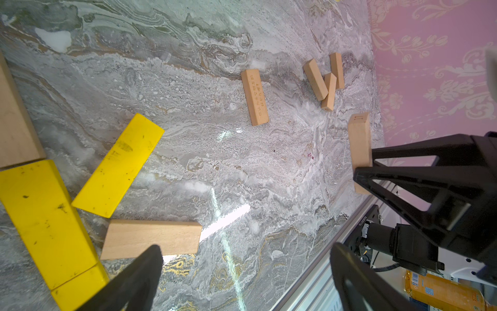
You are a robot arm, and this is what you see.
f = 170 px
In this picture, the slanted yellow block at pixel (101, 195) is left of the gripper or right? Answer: left
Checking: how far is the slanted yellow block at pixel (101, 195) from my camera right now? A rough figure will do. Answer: 151 mm
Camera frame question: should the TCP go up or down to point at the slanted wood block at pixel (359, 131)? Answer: up
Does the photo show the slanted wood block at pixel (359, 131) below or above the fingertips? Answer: above
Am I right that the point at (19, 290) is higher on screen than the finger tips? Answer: no
